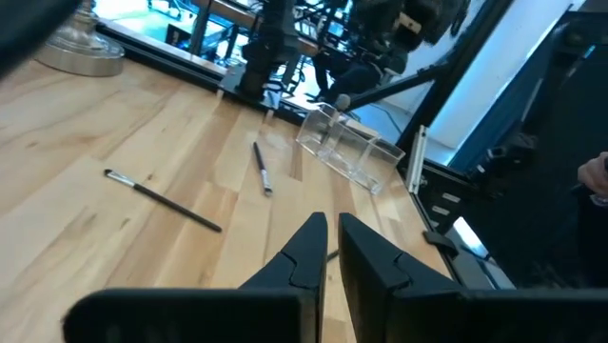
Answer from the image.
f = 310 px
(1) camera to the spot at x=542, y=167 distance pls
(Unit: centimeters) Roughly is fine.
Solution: 209 centimeters
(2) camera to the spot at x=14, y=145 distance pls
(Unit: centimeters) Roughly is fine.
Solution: 32 centimeters
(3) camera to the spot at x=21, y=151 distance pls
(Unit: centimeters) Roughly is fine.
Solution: 31 centimeters
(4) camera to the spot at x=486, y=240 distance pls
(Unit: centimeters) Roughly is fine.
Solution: 238 centimeters
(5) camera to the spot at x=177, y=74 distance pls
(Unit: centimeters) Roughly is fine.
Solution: 63 centimeters
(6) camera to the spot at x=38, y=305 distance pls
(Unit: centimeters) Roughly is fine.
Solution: 21 centimeters
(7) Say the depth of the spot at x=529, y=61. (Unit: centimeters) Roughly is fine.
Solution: 251 centimeters
